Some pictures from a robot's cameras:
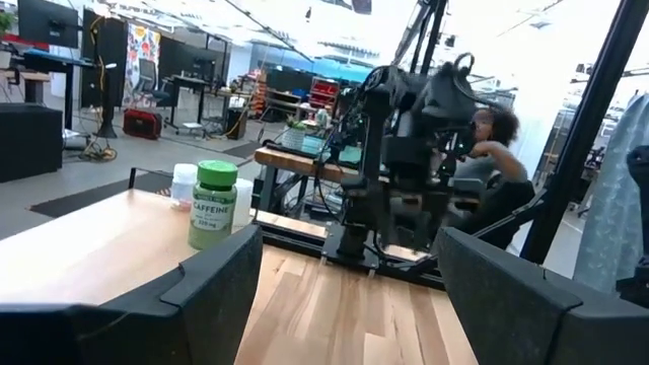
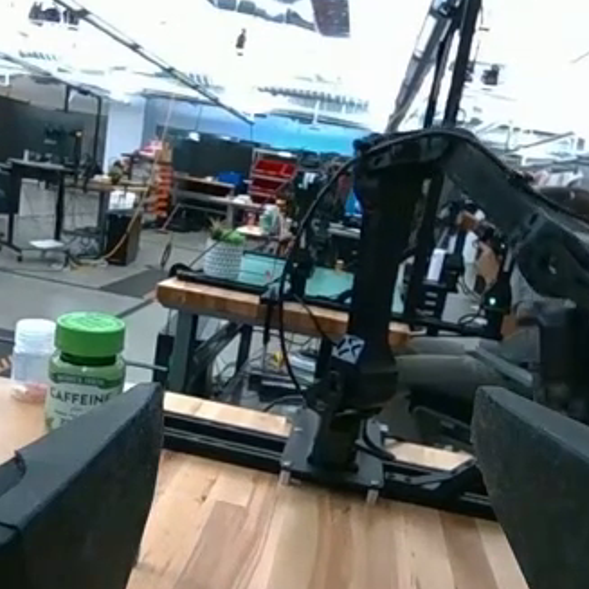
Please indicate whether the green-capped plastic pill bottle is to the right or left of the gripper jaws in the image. left
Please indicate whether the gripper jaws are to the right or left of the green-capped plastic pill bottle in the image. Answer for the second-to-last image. right
